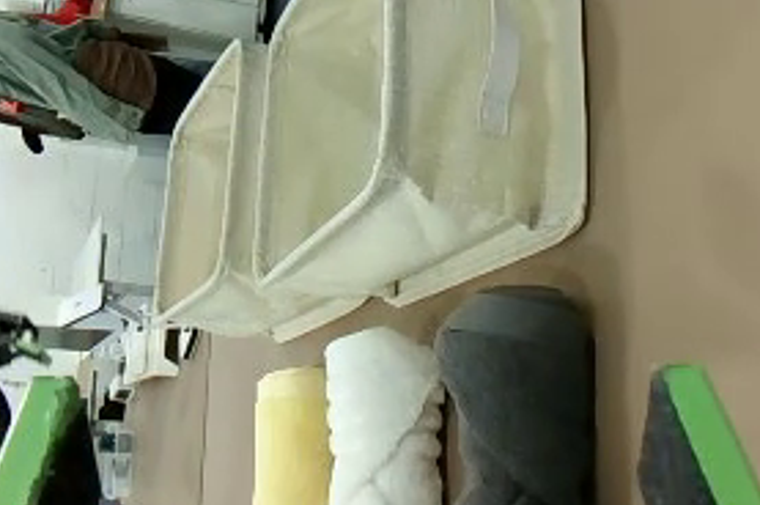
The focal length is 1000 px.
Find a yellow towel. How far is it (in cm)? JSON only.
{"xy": [289, 500], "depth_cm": 78.7}
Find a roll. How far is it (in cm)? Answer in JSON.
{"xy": [388, 489], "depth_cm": 61.7}
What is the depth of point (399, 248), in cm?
61.1
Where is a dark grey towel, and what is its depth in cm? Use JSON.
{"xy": [514, 349], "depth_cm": 50.8}
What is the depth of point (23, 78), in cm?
256.2
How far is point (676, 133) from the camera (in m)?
0.504
